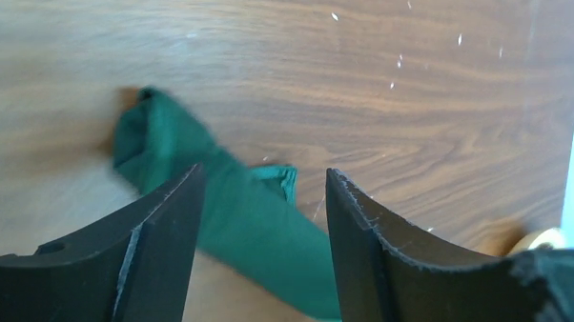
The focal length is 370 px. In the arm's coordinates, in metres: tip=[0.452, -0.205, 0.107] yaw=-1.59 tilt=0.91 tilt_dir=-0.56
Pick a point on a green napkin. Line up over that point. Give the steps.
Green napkin: pixel (254, 230)
Where the gripper would land: (202, 148)
Gap right in the image ≈ 0.032 m
Gap up in the image ≈ -0.054 m
Image right, in the arm's axes = (cos(yaw), sin(yaw)) = (cos(-1.59), sin(-1.59)) = (-0.019, -1.000)
Image up, in the arm's axes = (-sin(yaw), cos(yaw)) = (1.000, -0.019)
Move = gap right × image right + gap up × image up = 0.032 × (-0.019, -1.000) + (-0.054) × (1.000, -0.019) = (-0.055, -0.031) m
Goal = tip + move = (0.452, -0.205) + (-0.055, -0.031) = (0.397, -0.236) m
Length of the move = √((-0.055)² + (-0.031)²) = 0.063 m
Lined up before moving (within 0.02 m)? 0.063 ≥ 0.02, so no
